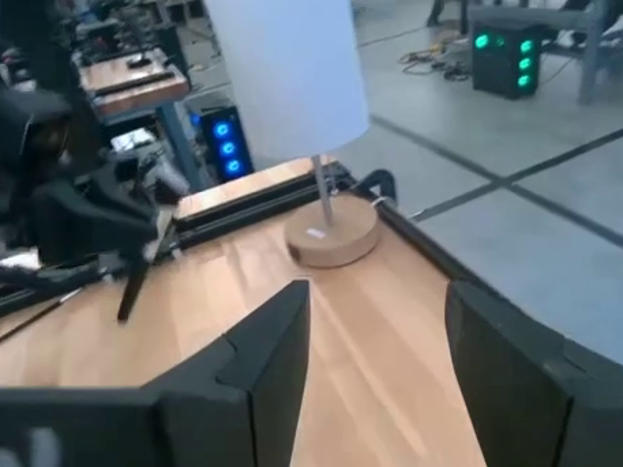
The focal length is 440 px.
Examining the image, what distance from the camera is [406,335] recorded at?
0.521 metres

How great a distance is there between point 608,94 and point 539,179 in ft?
4.762

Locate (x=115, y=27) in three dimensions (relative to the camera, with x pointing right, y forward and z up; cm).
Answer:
(-121.2, 281.0, 127.5)

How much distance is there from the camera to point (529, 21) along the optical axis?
3.386 metres

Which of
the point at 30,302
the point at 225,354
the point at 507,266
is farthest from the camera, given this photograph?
the point at 507,266

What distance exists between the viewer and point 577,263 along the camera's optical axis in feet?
6.161

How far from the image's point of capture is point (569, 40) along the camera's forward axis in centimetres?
380.6

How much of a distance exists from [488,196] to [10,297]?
2315 mm

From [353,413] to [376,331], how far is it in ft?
0.375

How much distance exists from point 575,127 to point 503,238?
143.7cm

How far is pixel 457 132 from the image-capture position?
3.280 meters

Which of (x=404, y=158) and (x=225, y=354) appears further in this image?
(x=404, y=158)

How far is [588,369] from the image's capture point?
64mm

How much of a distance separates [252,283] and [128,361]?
0.631ft

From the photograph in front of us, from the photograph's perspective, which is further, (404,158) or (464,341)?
(404,158)

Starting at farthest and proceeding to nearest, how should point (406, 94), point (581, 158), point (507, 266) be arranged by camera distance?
point (406, 94) → point (581, 158) → point (507, 266)

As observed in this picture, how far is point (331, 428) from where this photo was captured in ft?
1.441

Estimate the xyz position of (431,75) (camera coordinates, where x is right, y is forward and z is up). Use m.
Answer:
(1.235, 4.488, 1.621)

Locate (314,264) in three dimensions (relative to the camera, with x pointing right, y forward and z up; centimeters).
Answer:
(0.5, 66.1, -4.7)

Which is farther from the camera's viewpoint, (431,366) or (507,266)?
(507,266)

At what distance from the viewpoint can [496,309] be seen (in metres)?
0.088

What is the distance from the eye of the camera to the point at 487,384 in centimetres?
8.2

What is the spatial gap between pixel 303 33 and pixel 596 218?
217.3 cm
